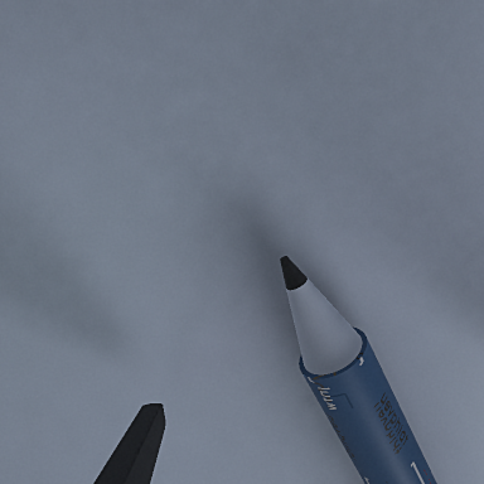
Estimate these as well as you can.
TCP delta to the spot at (359, 303) - left: 0.001 m, then up: 0.026 m, then forward: 0.010 m
forward gripper travel left to the spot at (105, 345) - 0.011 m
the marker horizontal offset from tool tip - left: 0.005 m
